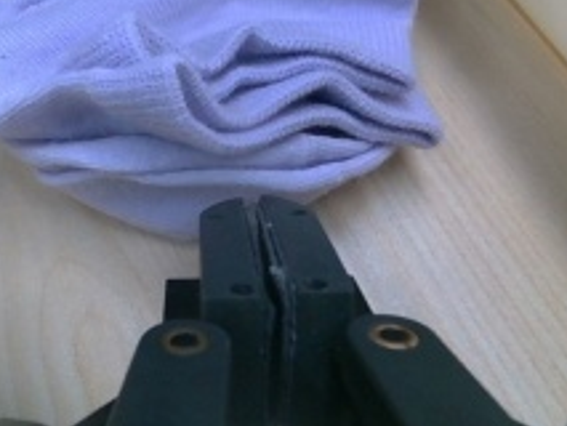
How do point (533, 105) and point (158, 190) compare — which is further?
point (533, 105)

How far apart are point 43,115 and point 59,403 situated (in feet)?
0.173

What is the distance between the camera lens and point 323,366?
74mm

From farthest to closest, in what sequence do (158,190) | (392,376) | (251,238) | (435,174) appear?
(435,174) → (158,190) → (251,238) → (392,376)

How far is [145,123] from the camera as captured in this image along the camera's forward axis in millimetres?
90

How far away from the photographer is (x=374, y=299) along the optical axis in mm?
118

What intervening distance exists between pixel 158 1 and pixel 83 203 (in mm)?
45

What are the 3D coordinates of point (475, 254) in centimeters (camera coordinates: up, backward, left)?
(-0.8, -12.4, -3.8)

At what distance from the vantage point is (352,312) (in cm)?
7.5

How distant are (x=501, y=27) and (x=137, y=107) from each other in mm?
105

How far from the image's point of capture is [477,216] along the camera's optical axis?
0.419ft

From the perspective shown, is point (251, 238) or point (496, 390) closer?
point (251, 238)

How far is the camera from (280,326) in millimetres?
75

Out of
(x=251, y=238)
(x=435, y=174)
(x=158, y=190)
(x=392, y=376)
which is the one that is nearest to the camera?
(x=392, y=376)

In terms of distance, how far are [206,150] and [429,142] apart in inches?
1.93

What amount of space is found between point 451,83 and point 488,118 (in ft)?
0.040

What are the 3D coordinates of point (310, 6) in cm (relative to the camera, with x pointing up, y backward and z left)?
(4.5, -12.7, -0.5)

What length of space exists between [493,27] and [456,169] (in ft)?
0.145

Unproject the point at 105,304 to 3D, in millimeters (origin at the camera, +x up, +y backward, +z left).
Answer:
(-18, -112, 36)

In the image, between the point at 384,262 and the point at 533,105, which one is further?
the point at 533,105

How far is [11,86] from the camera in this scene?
0.313 ft

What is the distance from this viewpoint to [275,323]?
0.076 metres

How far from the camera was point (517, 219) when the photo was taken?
0.128m
